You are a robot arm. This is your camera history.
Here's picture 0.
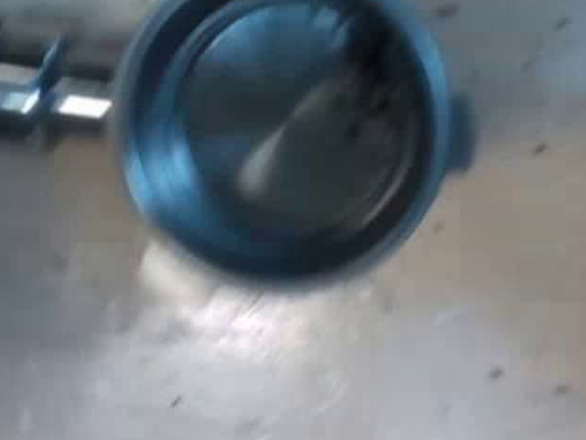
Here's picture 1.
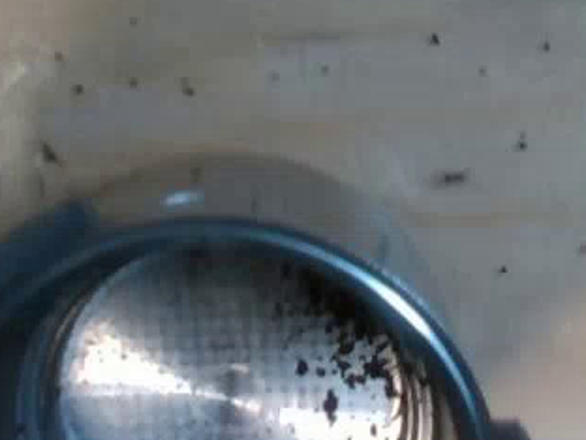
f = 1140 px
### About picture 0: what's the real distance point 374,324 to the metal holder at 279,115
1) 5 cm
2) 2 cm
1)

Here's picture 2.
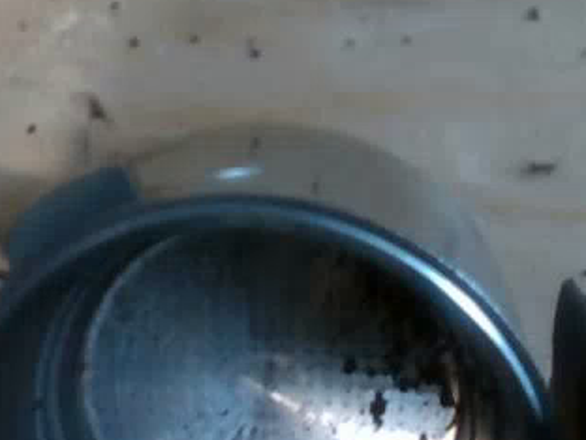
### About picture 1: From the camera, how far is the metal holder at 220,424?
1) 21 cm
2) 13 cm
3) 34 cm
2)

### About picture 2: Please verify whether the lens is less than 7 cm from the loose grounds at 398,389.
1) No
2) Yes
1)

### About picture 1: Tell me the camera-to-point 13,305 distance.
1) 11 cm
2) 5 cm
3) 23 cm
1)

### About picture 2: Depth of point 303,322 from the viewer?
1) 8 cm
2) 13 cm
2)

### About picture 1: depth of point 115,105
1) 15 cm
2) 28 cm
1)

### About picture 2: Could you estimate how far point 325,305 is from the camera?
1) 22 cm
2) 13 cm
2)

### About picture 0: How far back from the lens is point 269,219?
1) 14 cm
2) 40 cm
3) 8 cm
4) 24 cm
4)

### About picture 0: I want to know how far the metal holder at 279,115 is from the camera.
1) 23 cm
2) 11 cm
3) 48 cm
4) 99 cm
1)

